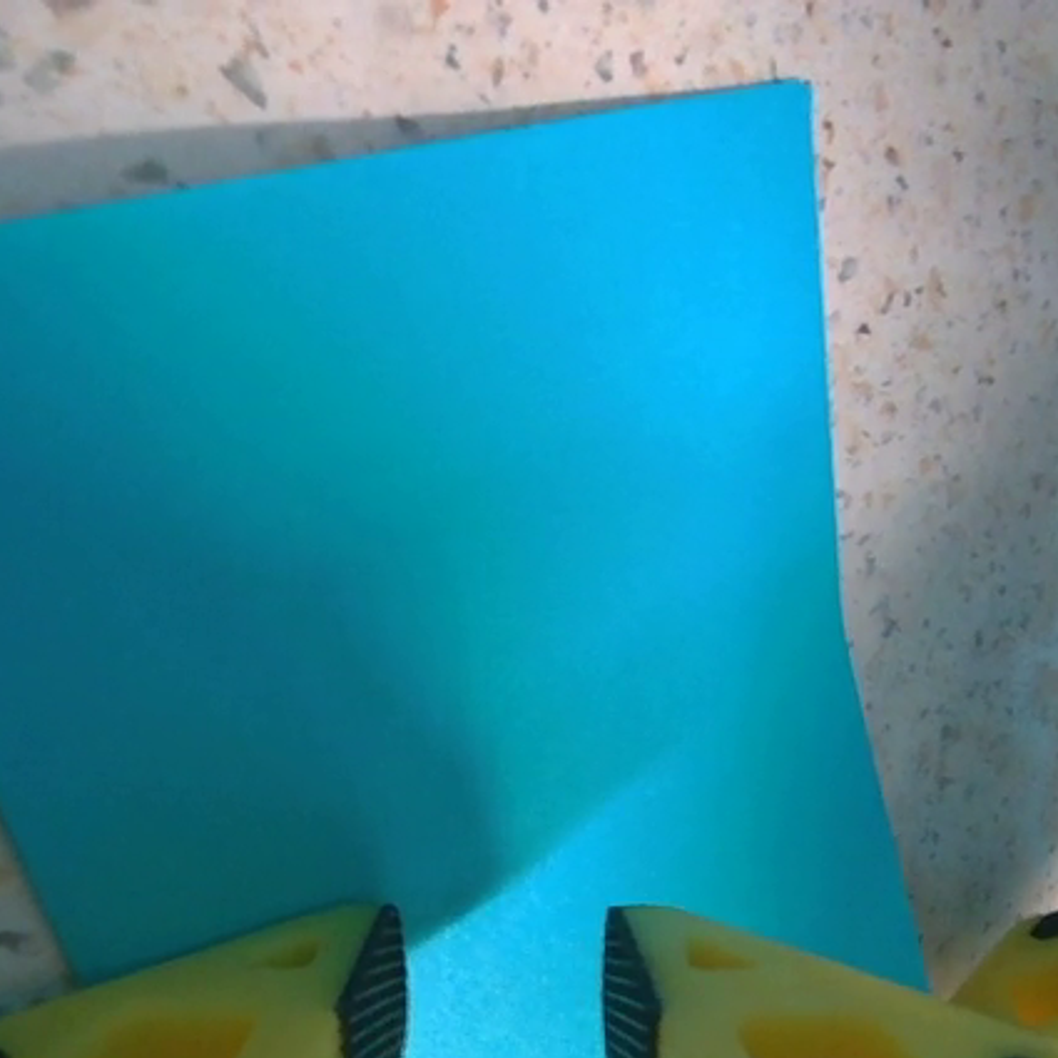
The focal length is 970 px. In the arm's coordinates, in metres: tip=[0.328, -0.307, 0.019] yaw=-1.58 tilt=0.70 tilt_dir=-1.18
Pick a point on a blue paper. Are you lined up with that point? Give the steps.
Blue paper: at (354, 521)
Spot straight below the gripper: (457, 921)
Gap right in the picture ≈ -0.010 m
Gap up in the picture ≈ 0.043 m
Picture right, in the arm's axes = (cos(yaw), sin(yaw)) = (cos(-1.58), sin(-1.58)) = (-0.009, -1.000)
Picture up, in the arm's axes = (-sin(yaw), cos(yaw)) = (1.000, -0.009)
Move = gap right * picture right + gap up * picture up = -0.010 * (-0.009, -1.000) + 0.043 * (1.000, -0.009) = (0.043, 0.010) m
Goal = tip + move = (0.328, -0.307) + (0.043, 0.010) = (0.371, -0.297) m
Length of the move = sqrt(0.043^2 + 0.010^2) = 0.044 m
Lined up (within 0.02 m)? 0.044 >= 0.02, so no
